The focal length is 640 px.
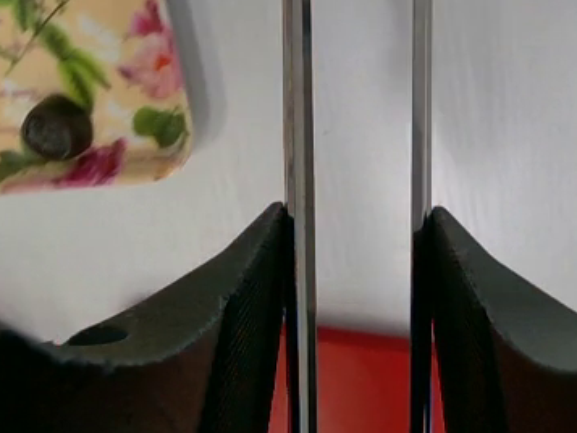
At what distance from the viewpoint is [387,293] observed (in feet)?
0.930

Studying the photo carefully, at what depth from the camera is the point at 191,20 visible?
25.7cm

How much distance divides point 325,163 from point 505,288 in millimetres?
175

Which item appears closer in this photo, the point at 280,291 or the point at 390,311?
the point at 280,291

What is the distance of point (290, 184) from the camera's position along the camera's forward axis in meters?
0.274

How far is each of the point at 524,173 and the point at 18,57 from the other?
22.2 centimetres

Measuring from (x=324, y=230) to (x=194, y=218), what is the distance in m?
0.061

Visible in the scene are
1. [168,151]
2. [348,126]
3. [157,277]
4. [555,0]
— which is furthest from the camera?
[157,277]

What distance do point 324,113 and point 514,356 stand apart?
0.203 meters

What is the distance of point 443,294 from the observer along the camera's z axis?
0.096 metres

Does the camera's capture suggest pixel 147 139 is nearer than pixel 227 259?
No

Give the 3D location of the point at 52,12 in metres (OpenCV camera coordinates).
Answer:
(-0.099, -0.086, 0.272)

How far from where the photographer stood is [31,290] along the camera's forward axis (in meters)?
0.346

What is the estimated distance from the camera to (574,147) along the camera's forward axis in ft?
0.758

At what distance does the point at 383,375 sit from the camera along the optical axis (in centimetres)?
29.5

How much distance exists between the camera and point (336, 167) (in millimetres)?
265

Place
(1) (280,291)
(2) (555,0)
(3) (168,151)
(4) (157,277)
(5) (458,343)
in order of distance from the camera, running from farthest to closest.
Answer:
(4) (157,277)
(3) (168,151)
(2) (555,0)
(1) (280,291)
(5) (458,343)

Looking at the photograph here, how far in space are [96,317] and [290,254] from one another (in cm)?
24.5

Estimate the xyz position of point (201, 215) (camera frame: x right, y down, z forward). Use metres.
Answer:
(-0.039, -0.001, 0.296)

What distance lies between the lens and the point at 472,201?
0.831 feet

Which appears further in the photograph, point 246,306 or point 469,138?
point 469,138

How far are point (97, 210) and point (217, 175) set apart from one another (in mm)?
66

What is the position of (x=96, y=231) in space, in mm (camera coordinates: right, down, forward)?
(-91, 6, 318)
